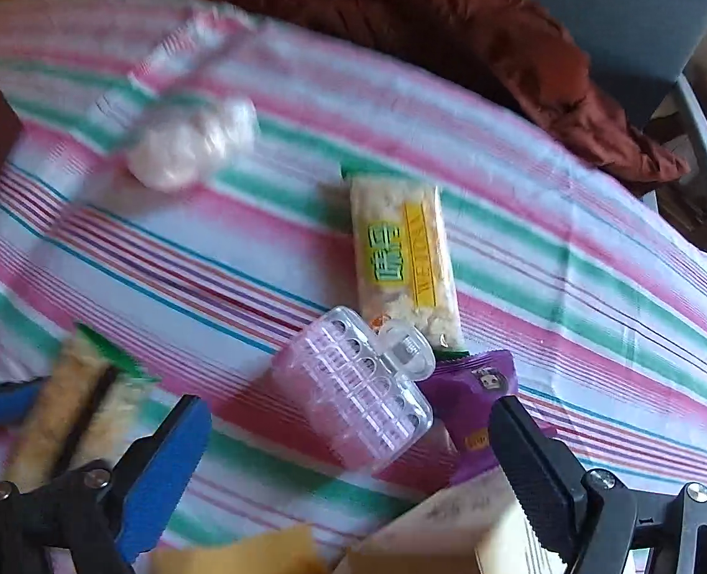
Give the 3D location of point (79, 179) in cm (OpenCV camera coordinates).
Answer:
(-18.3, -7.3, 20.2)

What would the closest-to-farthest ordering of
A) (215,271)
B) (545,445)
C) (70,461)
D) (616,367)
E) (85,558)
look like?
(85,558)
(545,445)
(70,461)
(215,271)
(616,367)

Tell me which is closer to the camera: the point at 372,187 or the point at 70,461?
the point at 70,461

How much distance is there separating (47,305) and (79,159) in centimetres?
10.8

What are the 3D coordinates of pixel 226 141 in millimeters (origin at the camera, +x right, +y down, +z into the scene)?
(-67, -77, 184)

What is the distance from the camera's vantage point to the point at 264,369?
176 mm

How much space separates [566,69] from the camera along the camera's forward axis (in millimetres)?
307

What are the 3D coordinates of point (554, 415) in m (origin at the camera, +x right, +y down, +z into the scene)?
(0.117, 0.074, 0.191)

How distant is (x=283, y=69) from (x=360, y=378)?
9.14 inches

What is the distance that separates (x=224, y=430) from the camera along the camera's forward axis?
16.2 centimetres

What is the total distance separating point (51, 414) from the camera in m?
0.13

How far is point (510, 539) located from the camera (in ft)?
0.28

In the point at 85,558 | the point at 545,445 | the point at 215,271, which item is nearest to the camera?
the point at 85,558

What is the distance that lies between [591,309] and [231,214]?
23.5 cm

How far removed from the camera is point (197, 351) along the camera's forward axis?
173 mm

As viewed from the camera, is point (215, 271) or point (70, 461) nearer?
point (70, 461)

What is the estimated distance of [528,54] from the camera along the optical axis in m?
0.31

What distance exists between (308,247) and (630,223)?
10.50 inches

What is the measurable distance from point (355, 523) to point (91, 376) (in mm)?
140

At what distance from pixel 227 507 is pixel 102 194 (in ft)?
0.62

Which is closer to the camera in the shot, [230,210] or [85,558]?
[85,558]

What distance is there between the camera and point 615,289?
0.23 meters

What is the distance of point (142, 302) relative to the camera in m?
0.17
